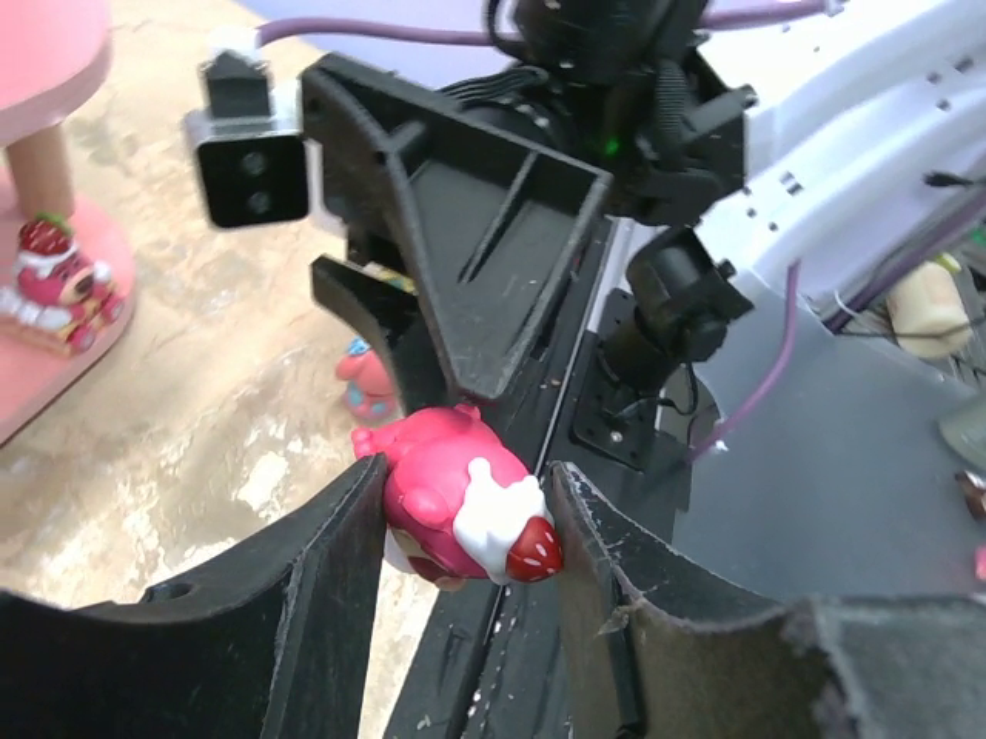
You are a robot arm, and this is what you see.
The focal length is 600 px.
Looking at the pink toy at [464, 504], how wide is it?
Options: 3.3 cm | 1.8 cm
3.3 cm
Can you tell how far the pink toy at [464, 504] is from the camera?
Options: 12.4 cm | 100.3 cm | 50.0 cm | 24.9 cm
12.4 cm
